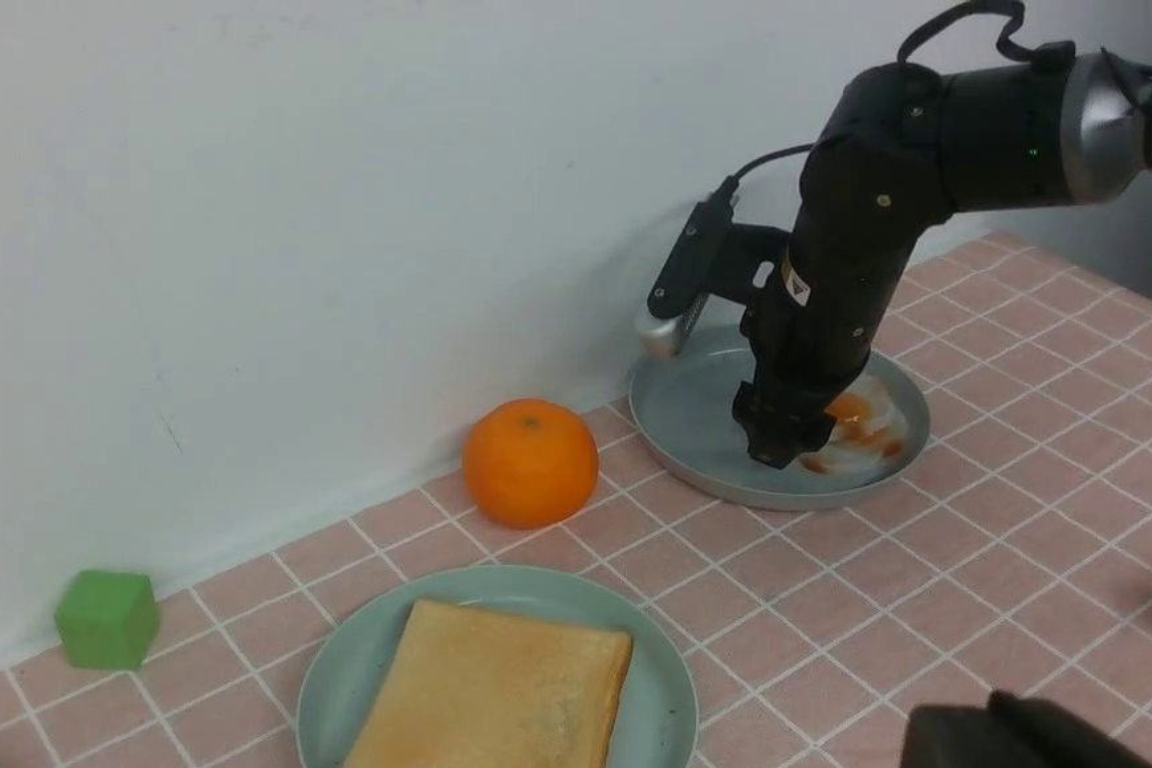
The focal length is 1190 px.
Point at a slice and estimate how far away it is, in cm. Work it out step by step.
Location: (485, 738)
Endpoints: (377, 697), (610, 739)
Span in pixels = sqrt((610 - 377)^2 + (739 - 697)^2) = 237 px
Actual span ≈ 11.1 cm
Distance = focal length * actual span / span in pixels = 1190 * 11.1 / 237 = 55.7 cm
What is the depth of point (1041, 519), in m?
0.730
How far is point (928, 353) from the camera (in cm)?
88.3
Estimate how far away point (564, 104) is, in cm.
64.7
